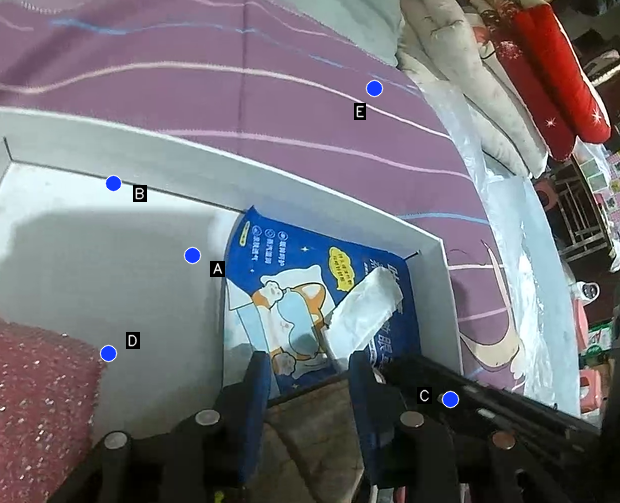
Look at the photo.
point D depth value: 4 in
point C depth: 5 in
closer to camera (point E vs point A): point A
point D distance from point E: 10 in
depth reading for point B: 5 in
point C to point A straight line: 5 in
